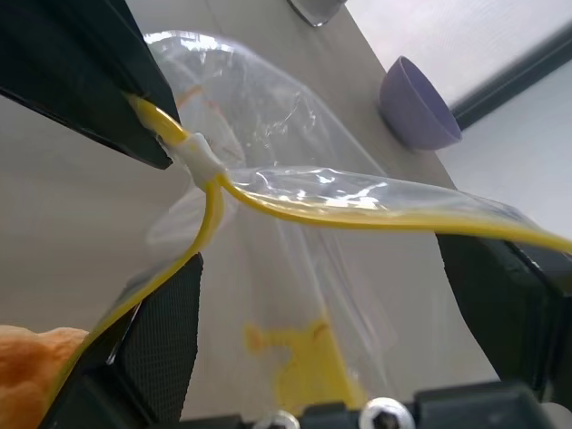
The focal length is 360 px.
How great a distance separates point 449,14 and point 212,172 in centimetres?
84.5

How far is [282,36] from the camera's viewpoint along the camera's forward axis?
394 millimetres

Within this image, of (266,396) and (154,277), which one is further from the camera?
(266,396)

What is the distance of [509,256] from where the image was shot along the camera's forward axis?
0.227 feet

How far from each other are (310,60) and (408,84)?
0.130 meters

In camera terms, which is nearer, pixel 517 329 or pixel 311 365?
pixel 517 329

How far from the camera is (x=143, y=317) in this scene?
2.69 inches

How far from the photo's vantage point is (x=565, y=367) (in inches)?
2.41

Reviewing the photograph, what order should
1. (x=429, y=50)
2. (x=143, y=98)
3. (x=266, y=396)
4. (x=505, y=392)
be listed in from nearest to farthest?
(x=505, y=392), (x=143, y=98), (x=266, y=396), (x=429, y=50)

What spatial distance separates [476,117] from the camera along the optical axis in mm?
741

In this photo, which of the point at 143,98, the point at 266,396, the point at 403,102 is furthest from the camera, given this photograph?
the point at 403,102

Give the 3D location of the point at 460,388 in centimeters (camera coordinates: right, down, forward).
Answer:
(2.6, 2.6, 5.4)

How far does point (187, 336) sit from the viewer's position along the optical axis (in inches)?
3.41

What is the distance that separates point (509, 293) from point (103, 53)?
8.9 centimetres

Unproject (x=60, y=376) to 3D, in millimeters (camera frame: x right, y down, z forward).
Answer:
(-48, 35, 75)

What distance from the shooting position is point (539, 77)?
0.675 m

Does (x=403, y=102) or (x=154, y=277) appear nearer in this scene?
(x=154, y=277)

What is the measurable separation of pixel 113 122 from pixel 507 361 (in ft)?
0.302

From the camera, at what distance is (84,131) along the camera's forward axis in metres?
0.070

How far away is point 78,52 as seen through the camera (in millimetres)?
64

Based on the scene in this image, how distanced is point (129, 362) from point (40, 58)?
5.5 centimetres

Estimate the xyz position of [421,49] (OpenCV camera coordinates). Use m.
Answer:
(0.291, -0.356, 0.770)

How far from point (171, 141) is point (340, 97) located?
1.332 feet
